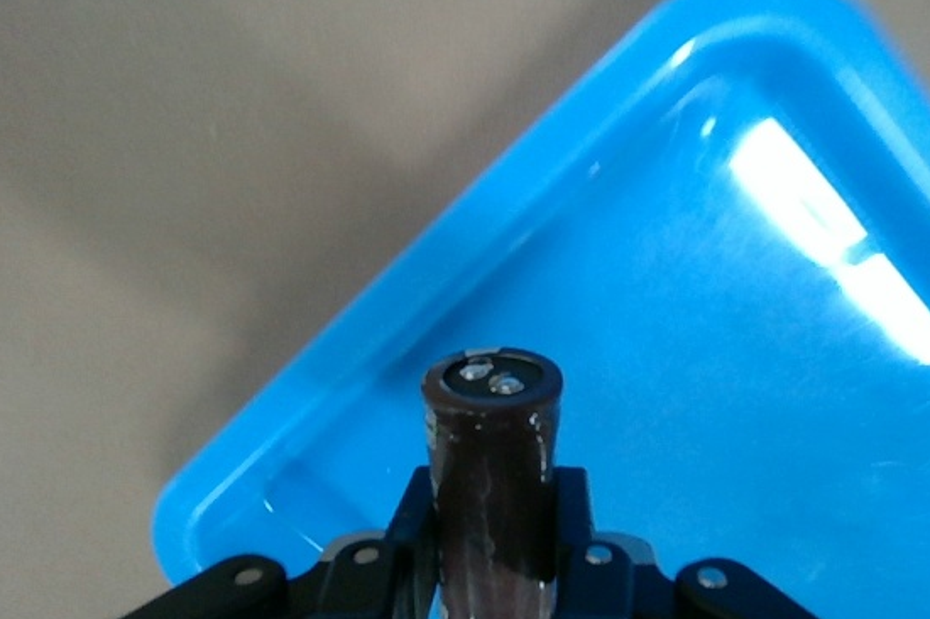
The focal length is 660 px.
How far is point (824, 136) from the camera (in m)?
0.174
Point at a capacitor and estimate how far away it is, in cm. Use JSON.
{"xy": [492, 503], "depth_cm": 12.8}
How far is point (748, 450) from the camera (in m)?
0.216
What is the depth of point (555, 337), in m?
0.205
